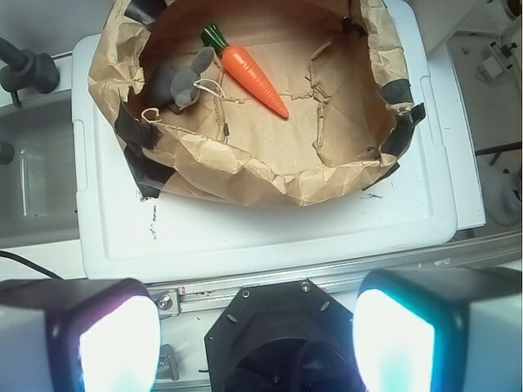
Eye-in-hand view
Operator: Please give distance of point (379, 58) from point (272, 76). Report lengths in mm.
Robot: 130 mm.
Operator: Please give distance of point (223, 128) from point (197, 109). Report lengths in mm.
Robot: 36 mm.
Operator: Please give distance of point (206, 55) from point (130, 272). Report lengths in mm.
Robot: 240 mm.
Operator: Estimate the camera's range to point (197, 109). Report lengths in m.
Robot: 0.298 m.
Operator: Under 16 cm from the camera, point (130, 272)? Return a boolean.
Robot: False
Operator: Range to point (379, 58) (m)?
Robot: 0.198 m.
